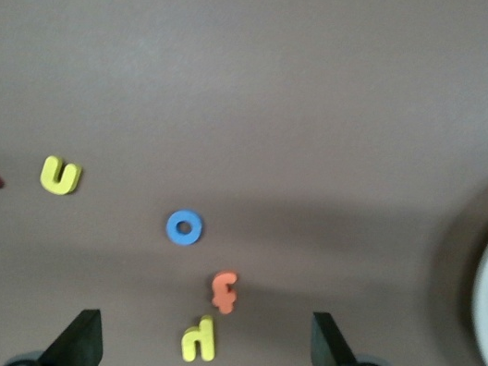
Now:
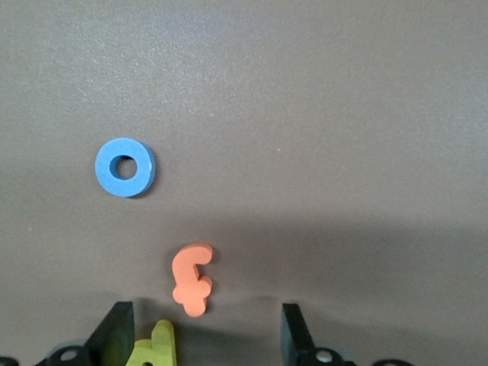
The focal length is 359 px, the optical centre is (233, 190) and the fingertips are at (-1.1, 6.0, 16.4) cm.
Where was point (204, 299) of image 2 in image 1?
[232, 303]
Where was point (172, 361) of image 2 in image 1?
[212, 339]
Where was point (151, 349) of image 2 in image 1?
[199, 332]
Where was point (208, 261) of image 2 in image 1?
[234, 281]
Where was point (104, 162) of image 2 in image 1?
[172, 225]
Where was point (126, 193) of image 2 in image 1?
[184, 243]
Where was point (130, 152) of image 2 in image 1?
[188, 219]
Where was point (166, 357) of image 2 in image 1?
[209, 336]
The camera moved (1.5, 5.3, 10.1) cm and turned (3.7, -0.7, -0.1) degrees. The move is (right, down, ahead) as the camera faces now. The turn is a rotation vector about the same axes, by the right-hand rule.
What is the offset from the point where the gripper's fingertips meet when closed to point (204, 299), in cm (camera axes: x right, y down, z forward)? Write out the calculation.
Same point in image 1: (232, 303)
Lens distortion: small
With the camera's turn undone = (232, 303) rotated by (-3.7, 0.7, 0.1) degrees = (236, 329)
Parallax in x = 236 - 204 = 32 px
Pixels from centre = 236 - 233 = 3 px
Depth = (focal length * move right - pixels from centre * move ahead) / parallax = (359 * 1.5 - 3 * 10.1) / 32 = (538.5 - 30.3) / 32 = 508.2 / 32 = 15.9 cm
Right of the camera = (x - centre x) * depth / focal length = (204 - 233) * 15.9 / 359 = -1.3 cm
Down from the camera = (y - centre y) * depth / focal length = (299 - 190) * 15.9 / 359 = 4.8 cm
From the fingertips = (right, down, depth) - fingertips = (-1.3, 4.8, 15.9) - (-1.1, 6.0, 16.4) = (-0.2, -1.2, -0.5) cm
Is that point where the fingertips would close? maybe
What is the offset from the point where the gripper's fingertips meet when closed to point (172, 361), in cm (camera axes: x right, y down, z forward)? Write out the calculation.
Same point in image 1: (212, 339)
Lens distortion: small
With the camera's turn undone = (212, 339) rotated by (-3.7, 0.7, 0.1) degrees = (216, 367)
Parallax in x = 216 - 172 = 44 px
Pixels from centre = 216 - 233 = -17 px
Depth = (focal length * move right - pixels from centre * move ahead) / parallax = (359 * 1.5 - (-17) * 10.1) / 44 = (538.5 - (-171.7)) / 44 = 710.2 / 44 = 16.1 cm
Right of the camera = (x - centre x) * depth / focal length = (172 - 233) * 16.1 / 359 = -2.7 cm
Down from the camera = (y - centre y) * depth / focal length = (361 - 190) * 16.1 / 359 = 7.7 cm
From the fingertips = (right, down, depth) - fingertips = (-2.7, 7.7, 16.1) - (-1.1, 6.0, 16.4) = (-1.6, 1.7, -0.3) cm
Is that point where the fingertips would close? maybe
